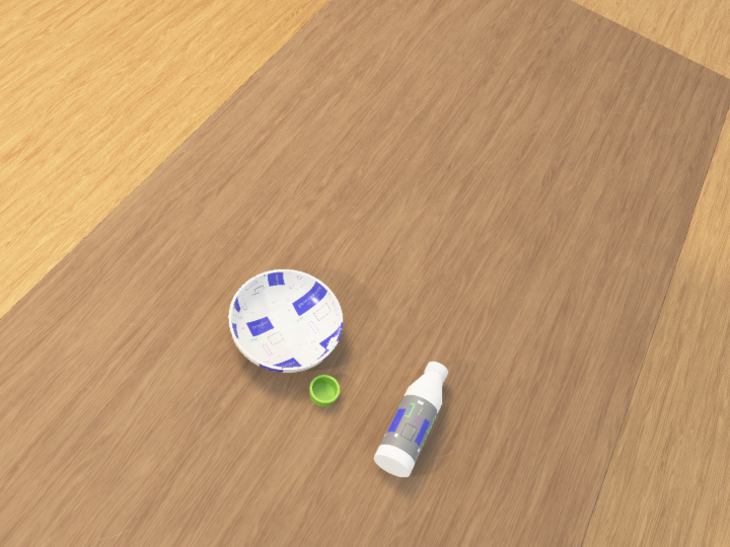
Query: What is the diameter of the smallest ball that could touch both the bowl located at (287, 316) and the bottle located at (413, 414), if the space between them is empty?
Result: 11.1 cm
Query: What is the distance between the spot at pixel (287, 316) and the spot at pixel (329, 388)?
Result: 12.1 cm
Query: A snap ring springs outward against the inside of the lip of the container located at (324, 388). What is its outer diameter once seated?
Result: 3.3 cm
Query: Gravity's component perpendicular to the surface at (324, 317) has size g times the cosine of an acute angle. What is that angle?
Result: 38°
